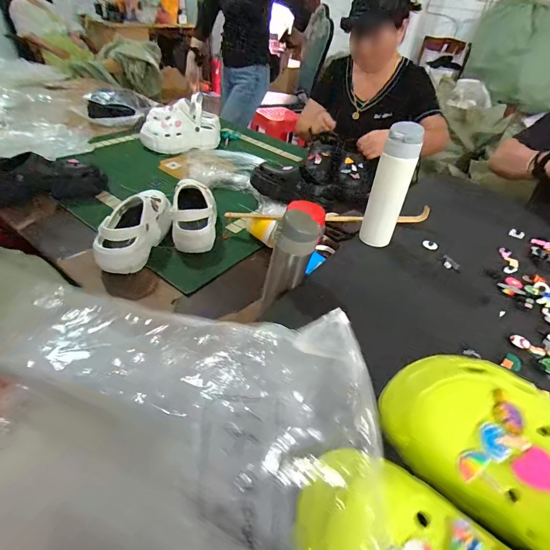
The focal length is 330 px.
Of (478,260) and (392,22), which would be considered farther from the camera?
(392,22)

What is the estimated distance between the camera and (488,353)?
503 mm

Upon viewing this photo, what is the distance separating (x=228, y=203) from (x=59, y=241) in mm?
437

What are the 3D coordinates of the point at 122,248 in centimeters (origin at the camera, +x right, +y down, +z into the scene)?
(-29.3, -5.1, 64.1)

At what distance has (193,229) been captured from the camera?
2.386 feet

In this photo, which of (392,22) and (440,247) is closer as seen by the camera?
(440,247)

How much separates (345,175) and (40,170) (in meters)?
0.797

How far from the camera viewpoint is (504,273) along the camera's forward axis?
25.42 inches

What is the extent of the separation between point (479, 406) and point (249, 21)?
1.974 metres

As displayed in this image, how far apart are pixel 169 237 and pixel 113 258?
6.30 inches

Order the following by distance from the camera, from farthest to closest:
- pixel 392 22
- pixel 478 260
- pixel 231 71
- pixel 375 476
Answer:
pixel 231 71
pixel 392 22
pixel 478 260
pixel 375 476

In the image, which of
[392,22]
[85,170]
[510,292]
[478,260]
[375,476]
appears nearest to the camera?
[375,476]

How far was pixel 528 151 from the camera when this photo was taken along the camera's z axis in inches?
31.40

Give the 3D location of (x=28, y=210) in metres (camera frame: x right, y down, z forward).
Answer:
(-0.547, -0.144, 0.742)

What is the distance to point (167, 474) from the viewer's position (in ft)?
0.829

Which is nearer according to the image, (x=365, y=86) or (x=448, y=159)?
(x=365, y=86)

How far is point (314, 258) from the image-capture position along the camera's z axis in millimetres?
643

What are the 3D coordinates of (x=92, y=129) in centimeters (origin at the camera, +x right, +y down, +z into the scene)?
(-63.0, -50.1, 115.3)

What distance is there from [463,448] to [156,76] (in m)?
2.294

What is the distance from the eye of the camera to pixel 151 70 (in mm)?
1917

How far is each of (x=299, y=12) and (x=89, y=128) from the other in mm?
1343

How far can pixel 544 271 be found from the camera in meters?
0.665

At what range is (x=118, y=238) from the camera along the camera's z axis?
0.648 m
